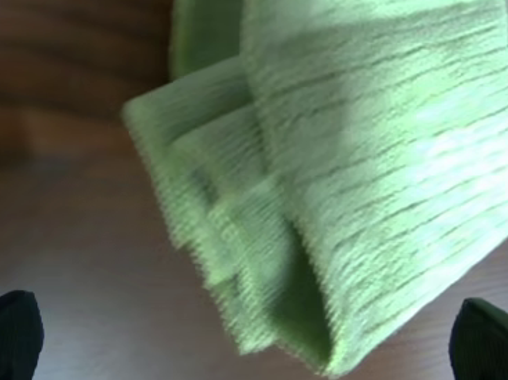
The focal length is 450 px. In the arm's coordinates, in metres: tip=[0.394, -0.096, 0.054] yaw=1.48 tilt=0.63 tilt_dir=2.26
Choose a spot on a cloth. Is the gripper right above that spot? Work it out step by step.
Cloth: at (337, 140)
Going straight down, the gripper lands at: (153, 253)
Gap right in the image ≈ 0.042 m
Gap up in the image ≈ 0.039 m
Image right, in the arm's axes = (cos(yaw), sin(yaw)) = (cos(1.48), sin(1.48)) = (0.091, 0.996)
Image up, in the arm's axes = (-sin(yaw), cos(yaw)) = (-0.996, 0.091)
Move = gap right * image right + gap up * image up = 0.042 * (0.091, 0.996) + 0.039 * (-0.996, 0.091) = (-0.035, 0.045) m
Goal = tip + move = (0.394, -0.096) + (-0.035, 0.045) = (0.359, -0.051) m
Length of the move = sqrt((-0.035)^2 + 0.045^2) = 0.057 m
Lined up (within 0.02 m)? 0.057 >= 0.02, so no
